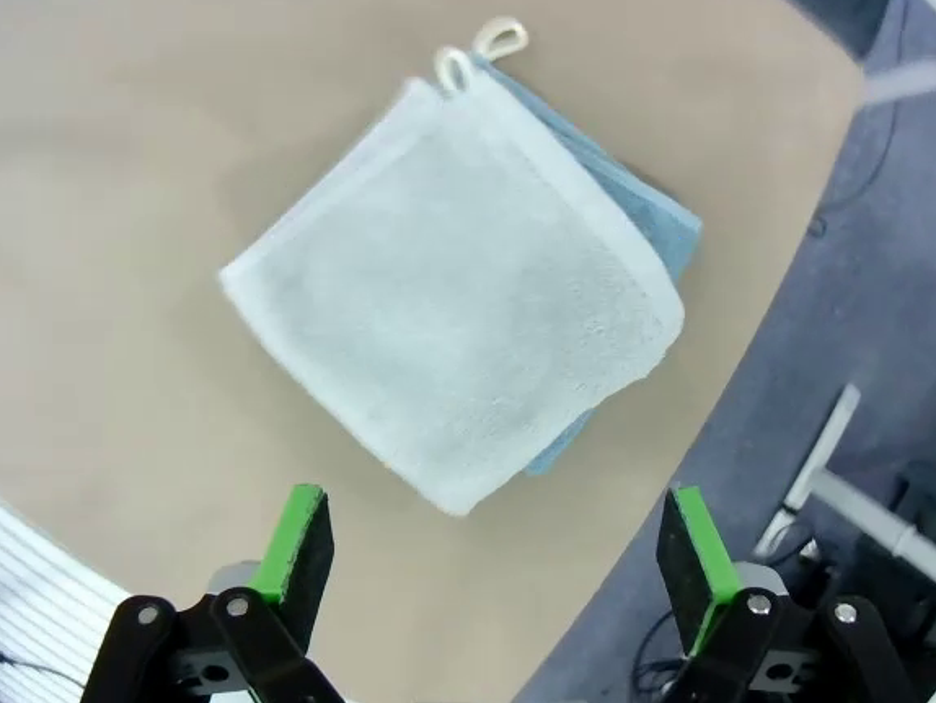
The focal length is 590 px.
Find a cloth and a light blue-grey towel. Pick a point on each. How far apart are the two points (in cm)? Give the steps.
Cloth: at (457, 292), depth ≈ 30.4 cm
Light blue-grey towel: at (671, 229), depth ≈ 32.6 cm
Gap in the image plane ≈ 12.7 cm
Depth gap = 32.6 − 30.4 = 2.2 cm
Total distance = √(gap in the image plane² + depth gap²) = √(12.7² + 2.2²) = 12.9 cm
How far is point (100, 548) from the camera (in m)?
0.340
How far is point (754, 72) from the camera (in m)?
0.339
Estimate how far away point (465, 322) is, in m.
0.306
